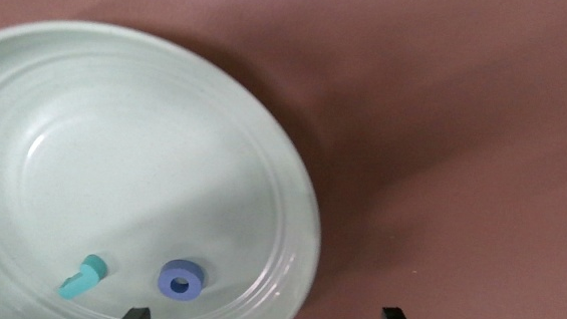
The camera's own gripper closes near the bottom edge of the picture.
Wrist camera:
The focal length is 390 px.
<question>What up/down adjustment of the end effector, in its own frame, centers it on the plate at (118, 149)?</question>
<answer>up: 6.9 cm</answer>
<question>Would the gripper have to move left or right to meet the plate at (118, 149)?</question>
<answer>left</answer>
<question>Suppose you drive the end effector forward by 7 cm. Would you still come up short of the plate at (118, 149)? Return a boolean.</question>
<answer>false</answer>
